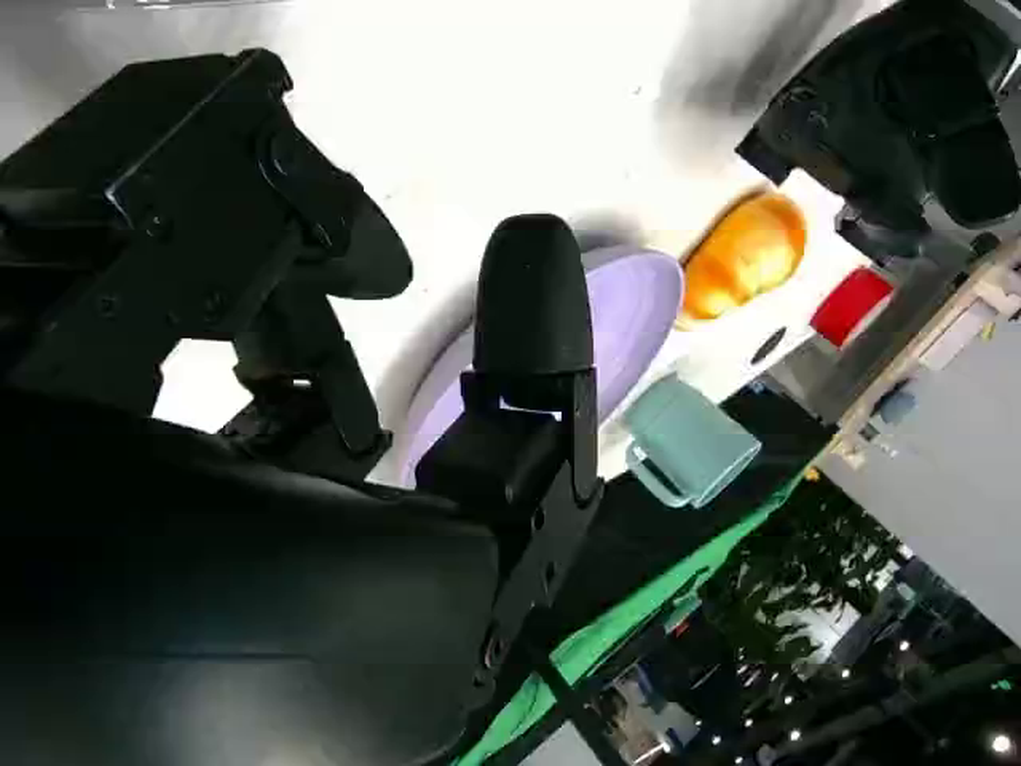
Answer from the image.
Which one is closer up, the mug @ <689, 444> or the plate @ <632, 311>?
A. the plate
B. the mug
A
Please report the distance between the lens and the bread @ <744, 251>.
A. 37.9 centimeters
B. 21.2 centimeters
A
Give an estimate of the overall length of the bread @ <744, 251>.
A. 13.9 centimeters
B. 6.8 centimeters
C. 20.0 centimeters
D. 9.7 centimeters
D
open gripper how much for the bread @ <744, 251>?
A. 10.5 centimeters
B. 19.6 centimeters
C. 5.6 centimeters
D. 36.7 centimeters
C
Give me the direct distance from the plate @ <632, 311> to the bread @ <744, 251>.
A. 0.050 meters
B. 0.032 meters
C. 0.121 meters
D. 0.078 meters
D
